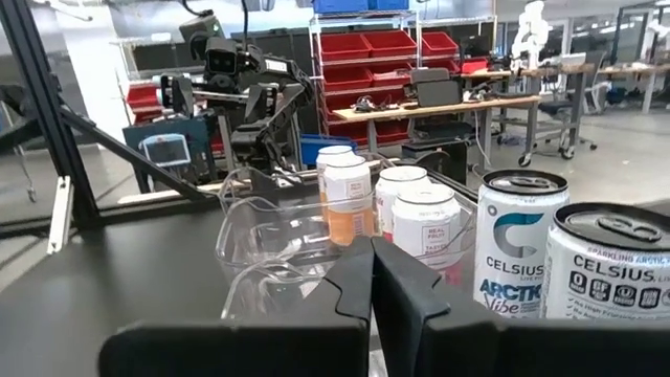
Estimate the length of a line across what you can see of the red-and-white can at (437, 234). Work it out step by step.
Actual span ≈ 6.0 cm
Edge pixels: (394, 234), (461, 234)
Span in pixels = 461 - 394 = 67 px
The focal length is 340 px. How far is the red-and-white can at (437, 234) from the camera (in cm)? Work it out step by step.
Depth = focal length · actual span / span in pixels = 340 · 6.0 / 67 = 30.4 cm
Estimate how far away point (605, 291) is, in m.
0.154
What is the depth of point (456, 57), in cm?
350.0
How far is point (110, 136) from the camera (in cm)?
64.2
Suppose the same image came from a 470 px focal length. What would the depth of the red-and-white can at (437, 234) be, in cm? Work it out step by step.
Depth = focal length · actual span / span in pixels = 470 · 6.0 / 67 = 42.1 cm
